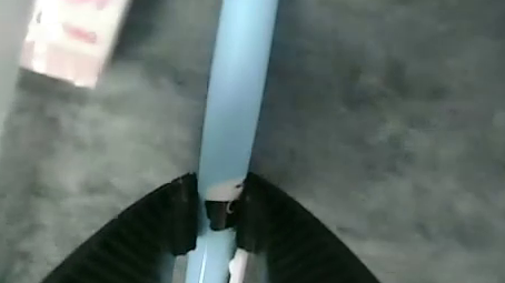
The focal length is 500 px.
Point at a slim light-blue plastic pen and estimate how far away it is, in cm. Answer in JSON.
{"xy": [246, 58], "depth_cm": 10.9}
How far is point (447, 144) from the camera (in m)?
0.12
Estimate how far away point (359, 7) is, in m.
0.11
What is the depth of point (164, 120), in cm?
12.1
